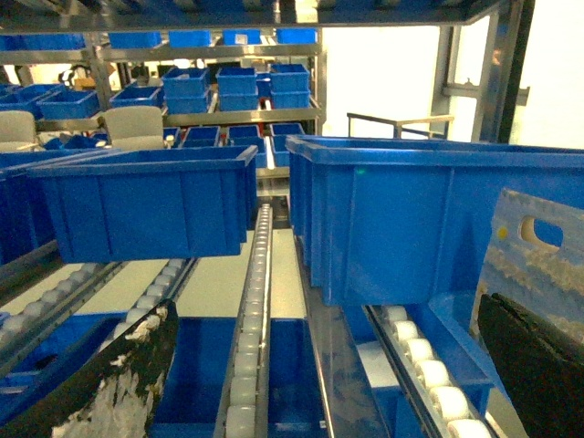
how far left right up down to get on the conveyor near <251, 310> I'd say 67 mm left and 256 mm down.
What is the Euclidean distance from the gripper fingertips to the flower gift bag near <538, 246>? My estimate: 244 mm.
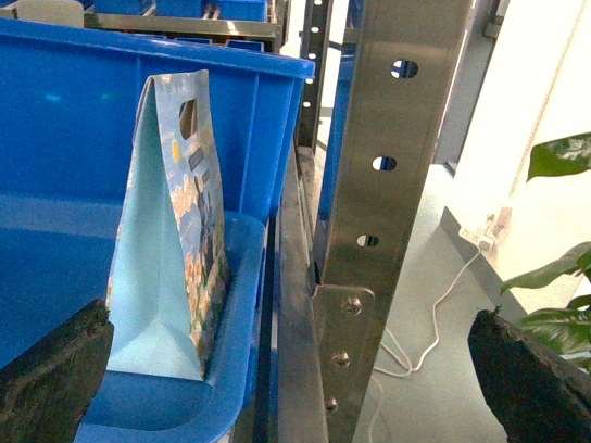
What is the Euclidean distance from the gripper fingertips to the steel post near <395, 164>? My estimate: 159 mm.
